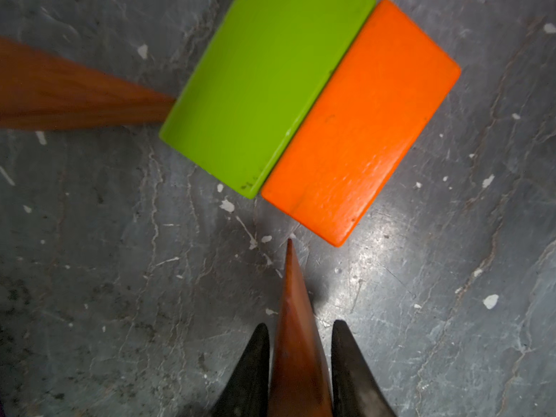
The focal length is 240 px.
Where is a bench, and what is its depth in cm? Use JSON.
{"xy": [109, 259], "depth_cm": 9.6}
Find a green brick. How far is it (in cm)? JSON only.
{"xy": [260, 96], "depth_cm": 6.2}
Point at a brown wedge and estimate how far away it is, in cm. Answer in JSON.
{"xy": [298, 369], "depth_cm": 6.9}
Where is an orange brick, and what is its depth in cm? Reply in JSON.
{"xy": [360, 141], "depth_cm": 6.6}
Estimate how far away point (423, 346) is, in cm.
11.6
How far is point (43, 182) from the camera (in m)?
0.09
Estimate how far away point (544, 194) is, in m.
0.11
